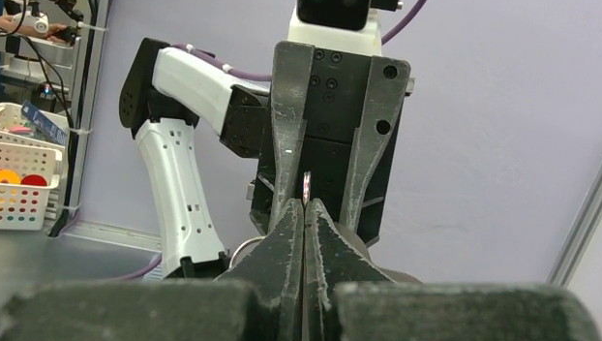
What distance separates the spot at pixel (x=90, y=296) from the camera, in cm? Roughly is fine.
Answer:
3
Guess how far the spot at pixel (x=337, y=70) is from the lens. (Unit: cm) Roughly is fine.
Answer:
23
Find the distance between the spot at pixel (x=134, y=186) and the camera. (Unit: cm) Roughly is fine.
Answer:
76
Work out how far the spot at pixel (x=20, y=201) is from the camera's viewpoint. (Unit: cm) Roughly is fine.
Answer:
67
distance from the spot at pixel (x=18, y=33) to the spot at pixel (x=20, y=201), in cm? Roughly is fine.
Answer:
26
